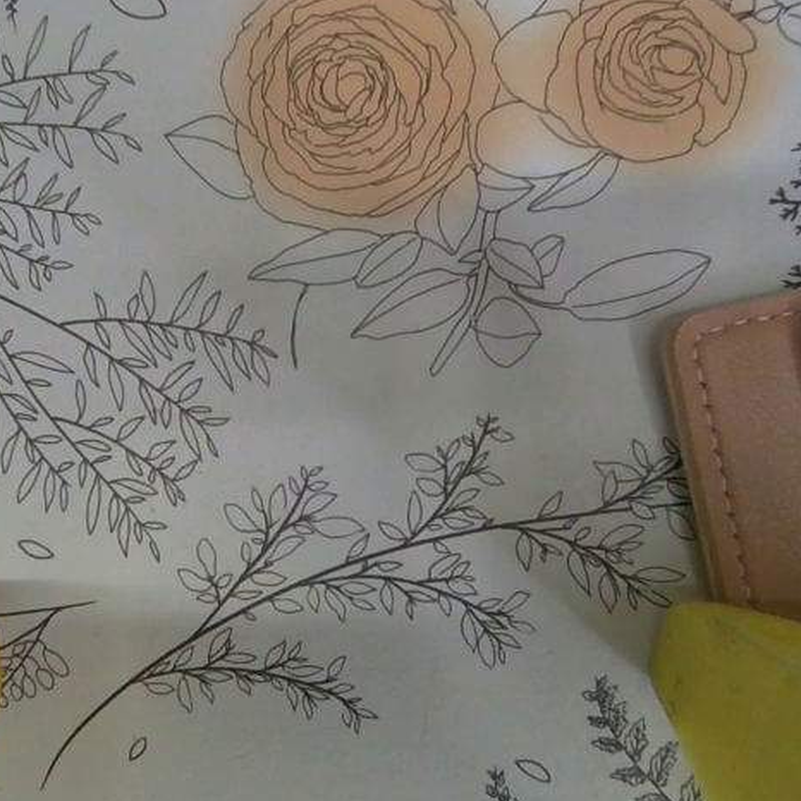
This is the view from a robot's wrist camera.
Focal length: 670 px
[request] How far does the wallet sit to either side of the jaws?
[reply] right 6 centimetres
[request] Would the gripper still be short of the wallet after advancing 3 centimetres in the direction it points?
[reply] no
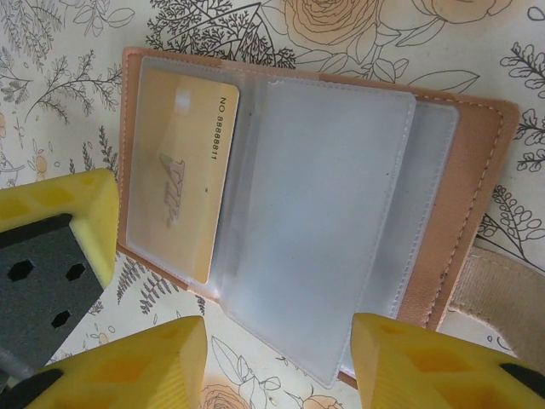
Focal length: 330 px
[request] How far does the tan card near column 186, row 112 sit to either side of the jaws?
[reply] left 4 centimetres
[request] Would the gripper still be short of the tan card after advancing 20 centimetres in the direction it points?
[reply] no
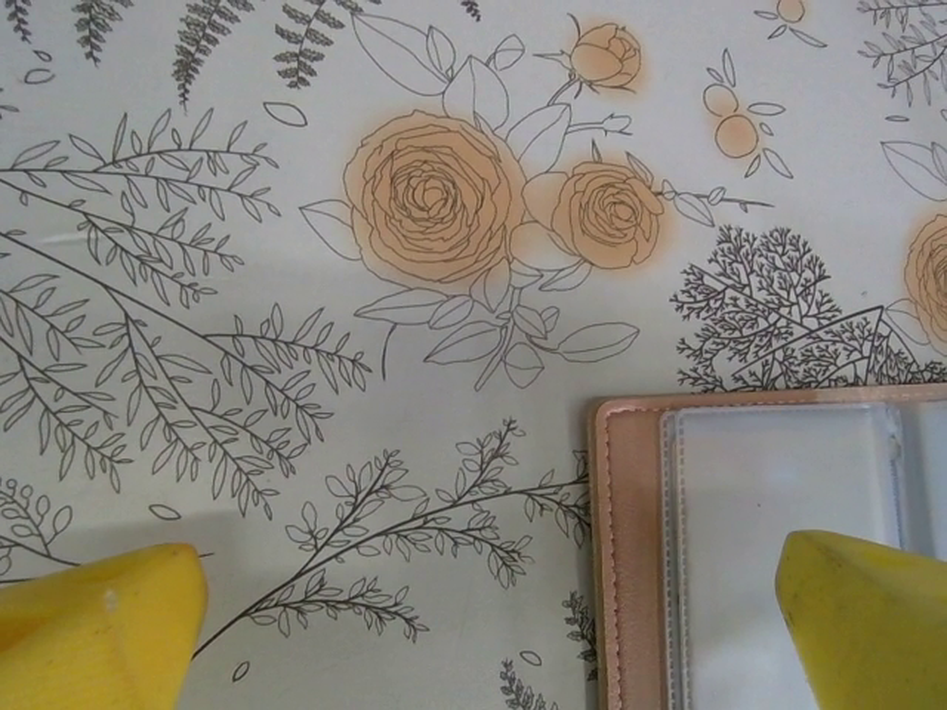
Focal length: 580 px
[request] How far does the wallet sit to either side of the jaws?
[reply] right 5 centimetres
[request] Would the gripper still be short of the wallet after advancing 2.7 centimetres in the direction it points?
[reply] yes
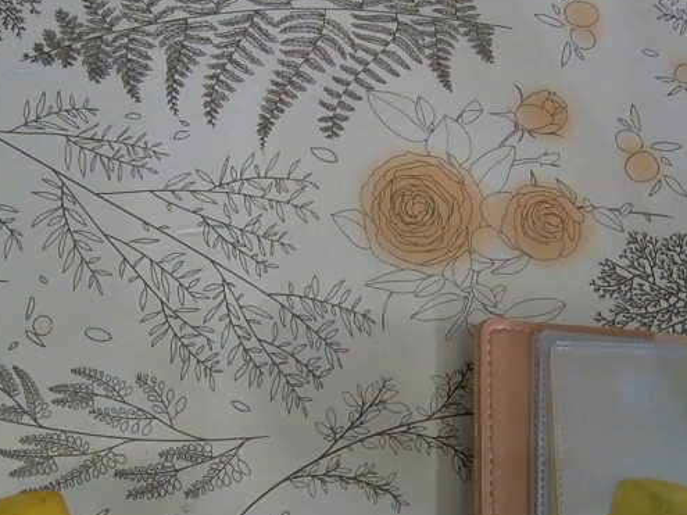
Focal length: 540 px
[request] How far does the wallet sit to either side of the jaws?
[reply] right 8 centimetres
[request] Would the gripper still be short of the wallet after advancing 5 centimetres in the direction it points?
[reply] yes
